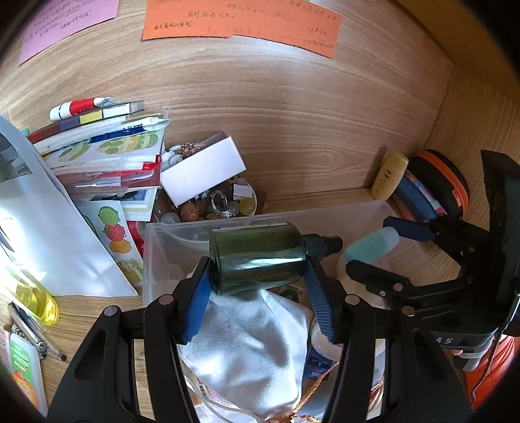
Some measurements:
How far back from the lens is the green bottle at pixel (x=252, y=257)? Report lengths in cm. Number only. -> 10.2
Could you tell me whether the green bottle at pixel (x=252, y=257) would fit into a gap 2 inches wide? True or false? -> True.
